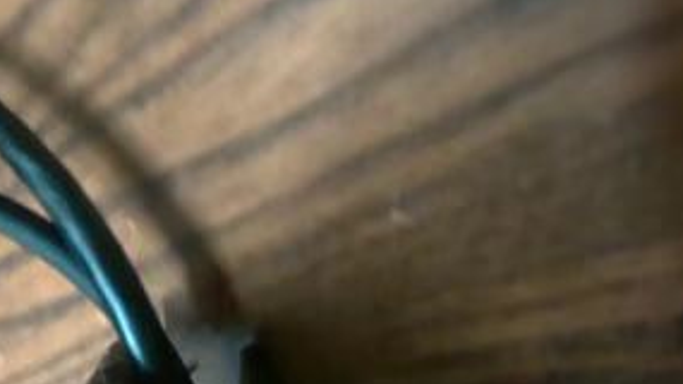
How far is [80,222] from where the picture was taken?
0.287 ft

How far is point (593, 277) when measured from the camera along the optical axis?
0.073 meters

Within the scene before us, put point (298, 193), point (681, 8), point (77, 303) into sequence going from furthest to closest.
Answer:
point (77, 303)
point (298, 193)
point (681, 8)

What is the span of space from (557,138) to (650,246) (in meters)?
0.011

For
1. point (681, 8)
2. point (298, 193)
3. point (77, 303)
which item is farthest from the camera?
point (77, 303)

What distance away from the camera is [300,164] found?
8.1cm

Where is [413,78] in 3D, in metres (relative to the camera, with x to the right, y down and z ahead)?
(0.006, -0.010, 0.070)

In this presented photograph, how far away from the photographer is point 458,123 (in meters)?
0.071

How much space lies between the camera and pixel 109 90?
8.8 cm

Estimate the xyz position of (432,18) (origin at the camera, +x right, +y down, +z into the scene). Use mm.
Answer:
(8, -15, 67)

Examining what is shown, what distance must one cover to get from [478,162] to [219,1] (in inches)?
1.14

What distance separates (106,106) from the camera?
90 mm

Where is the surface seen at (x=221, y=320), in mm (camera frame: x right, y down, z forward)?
(-15, 16, 99)

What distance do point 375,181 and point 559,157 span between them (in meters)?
0.018

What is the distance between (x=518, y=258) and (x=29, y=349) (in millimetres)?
86

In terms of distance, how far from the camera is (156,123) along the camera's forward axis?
87 mm

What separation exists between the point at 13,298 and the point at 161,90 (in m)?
0.057

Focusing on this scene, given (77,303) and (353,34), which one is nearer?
(353,34)

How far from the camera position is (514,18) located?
2.51 inches

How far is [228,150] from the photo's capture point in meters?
0.084

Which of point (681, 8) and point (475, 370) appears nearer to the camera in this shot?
point (681, 8)
